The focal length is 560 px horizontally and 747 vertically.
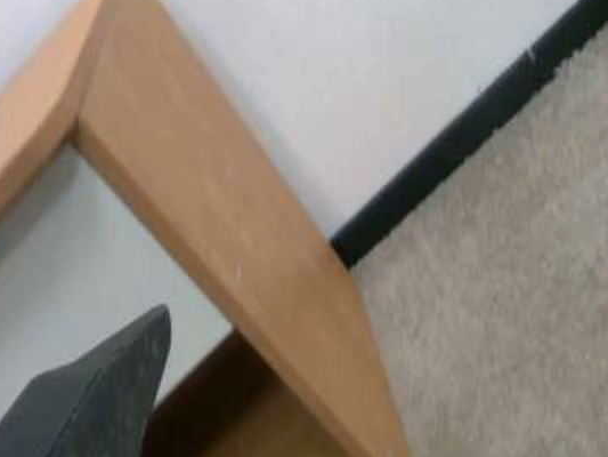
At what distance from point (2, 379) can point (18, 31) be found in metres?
0.364

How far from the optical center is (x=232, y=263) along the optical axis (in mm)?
438

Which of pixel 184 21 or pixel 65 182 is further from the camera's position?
pixel 184 21

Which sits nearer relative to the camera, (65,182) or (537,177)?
(65,182)

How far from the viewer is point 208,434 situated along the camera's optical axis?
74.0 cm

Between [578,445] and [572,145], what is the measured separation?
34.1 cm

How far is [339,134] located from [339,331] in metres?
0.267

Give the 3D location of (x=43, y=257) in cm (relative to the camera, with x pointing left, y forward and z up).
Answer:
(17.1, 38.3, -1.5)

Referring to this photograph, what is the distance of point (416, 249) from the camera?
80.9 cm

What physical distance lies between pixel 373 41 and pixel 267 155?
7.45 inches

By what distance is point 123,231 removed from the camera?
0.384m

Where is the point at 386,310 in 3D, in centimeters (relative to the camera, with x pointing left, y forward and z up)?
(-11.8, 77.9, -8.7)

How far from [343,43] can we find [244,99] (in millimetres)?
144

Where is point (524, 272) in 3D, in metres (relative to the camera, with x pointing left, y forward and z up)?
(-0.274, 0.665, -0.041)

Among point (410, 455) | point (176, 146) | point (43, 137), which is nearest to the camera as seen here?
point (43, 137)

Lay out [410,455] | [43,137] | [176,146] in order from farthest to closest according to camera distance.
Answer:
1. [410,455]
2. [176,146]
3. [43,137]

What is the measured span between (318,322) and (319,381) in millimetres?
90

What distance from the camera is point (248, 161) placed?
632mm

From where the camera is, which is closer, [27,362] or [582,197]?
[27,362]

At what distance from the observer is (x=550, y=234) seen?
2.193ft

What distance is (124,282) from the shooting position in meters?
0.403

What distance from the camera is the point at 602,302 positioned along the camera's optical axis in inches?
22.77

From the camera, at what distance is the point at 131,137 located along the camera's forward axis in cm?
39.1
